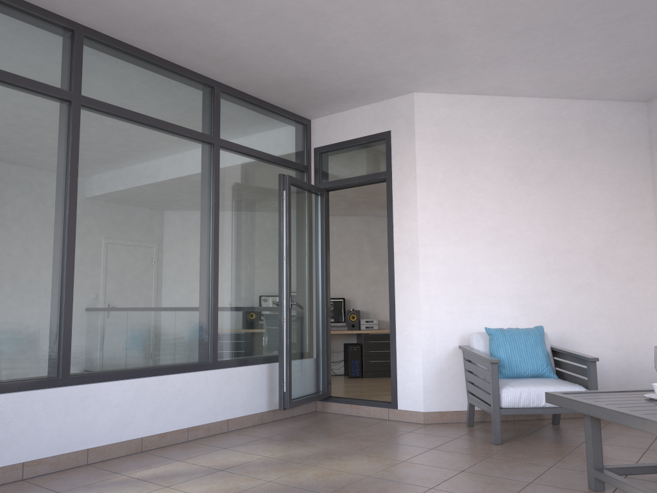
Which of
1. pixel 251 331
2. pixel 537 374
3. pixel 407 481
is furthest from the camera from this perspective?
pixel 251 331

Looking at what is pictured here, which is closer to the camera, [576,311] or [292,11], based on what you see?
[292,11]

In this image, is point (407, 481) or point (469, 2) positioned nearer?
point (407, 481)

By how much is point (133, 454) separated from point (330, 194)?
4.88 meters

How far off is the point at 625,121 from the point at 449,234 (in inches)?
81.8

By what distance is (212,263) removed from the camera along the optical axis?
4.63 meters

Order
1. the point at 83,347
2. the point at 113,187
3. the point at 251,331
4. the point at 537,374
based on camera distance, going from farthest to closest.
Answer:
the point at 251,331, the point at 537,374, the point at 113,187, the point at 83,347

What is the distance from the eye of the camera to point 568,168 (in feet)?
17.2

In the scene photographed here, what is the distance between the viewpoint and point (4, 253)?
3368 millimetres

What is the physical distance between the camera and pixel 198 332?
4480mm

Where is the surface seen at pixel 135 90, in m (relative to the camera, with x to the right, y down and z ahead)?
(-1.42, -1.14, 4.19)

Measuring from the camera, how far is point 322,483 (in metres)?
3.17

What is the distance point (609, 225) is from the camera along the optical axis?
17.2ft

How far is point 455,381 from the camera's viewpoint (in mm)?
4865

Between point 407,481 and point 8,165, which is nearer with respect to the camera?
point 407,481

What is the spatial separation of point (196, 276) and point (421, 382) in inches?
81.6

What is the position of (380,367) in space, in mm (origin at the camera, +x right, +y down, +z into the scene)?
(822, 1925, 9058)

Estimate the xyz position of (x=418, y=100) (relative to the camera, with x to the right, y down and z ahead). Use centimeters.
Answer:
(80, -131, 512)

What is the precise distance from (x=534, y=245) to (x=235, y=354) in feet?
9.18

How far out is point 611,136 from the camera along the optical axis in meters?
5.34

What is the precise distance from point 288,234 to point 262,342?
99 centimetres

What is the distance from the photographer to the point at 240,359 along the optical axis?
4.81 meters

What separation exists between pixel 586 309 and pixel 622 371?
0.64 metres
